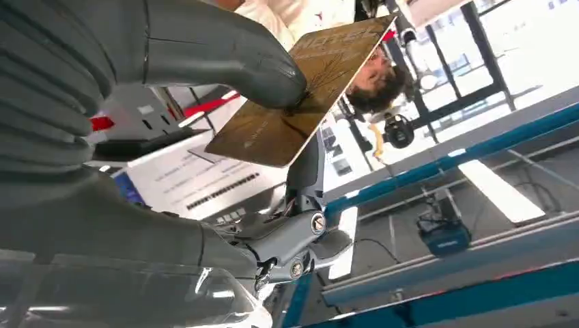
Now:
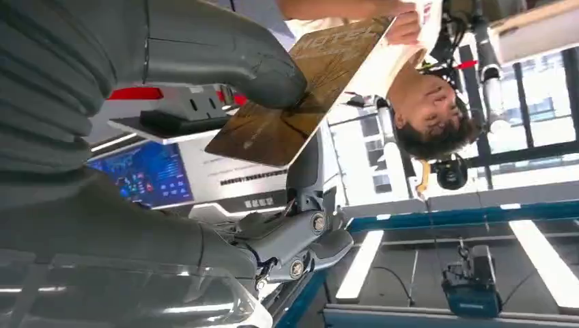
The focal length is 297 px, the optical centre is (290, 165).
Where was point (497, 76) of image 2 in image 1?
[414, 38]
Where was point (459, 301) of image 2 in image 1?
[436, 242]
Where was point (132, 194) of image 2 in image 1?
hidden
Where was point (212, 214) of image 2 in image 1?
hidden
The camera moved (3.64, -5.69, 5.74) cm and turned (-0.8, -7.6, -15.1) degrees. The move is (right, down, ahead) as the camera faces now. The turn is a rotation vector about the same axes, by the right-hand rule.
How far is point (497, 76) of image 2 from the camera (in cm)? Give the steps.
Same point in image 1: (414, 38)
Lens distortion: small
Corrected for the turn = (414, 38) rotated by (0.8, 7.6, 15.1) degrees = (497, 68)
Parallax in y = 68 - 76 = -8 px, too small to triangulate
Estimated depth ≈ 155.8 cm
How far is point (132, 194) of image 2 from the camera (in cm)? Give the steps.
Same point in image 1: hidden, so can't triangulate
Estimated depth ≈ 701.0 cm
